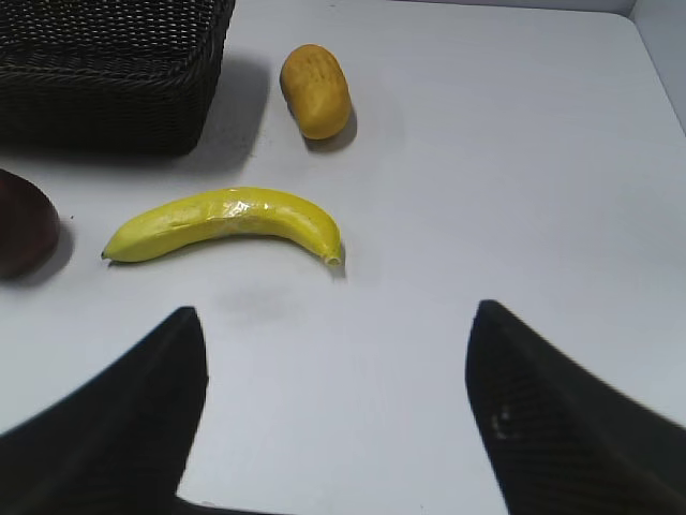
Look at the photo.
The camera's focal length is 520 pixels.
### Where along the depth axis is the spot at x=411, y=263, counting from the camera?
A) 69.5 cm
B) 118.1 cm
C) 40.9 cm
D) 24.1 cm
C)

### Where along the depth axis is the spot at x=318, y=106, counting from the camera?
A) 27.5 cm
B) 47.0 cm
B)

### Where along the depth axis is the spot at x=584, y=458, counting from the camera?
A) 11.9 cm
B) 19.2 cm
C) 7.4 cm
C)

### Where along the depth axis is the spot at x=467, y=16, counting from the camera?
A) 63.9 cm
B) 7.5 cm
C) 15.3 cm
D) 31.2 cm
A)

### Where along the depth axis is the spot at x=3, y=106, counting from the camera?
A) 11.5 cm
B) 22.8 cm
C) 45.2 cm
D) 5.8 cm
C)

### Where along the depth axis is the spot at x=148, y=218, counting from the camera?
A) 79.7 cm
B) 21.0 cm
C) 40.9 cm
C)

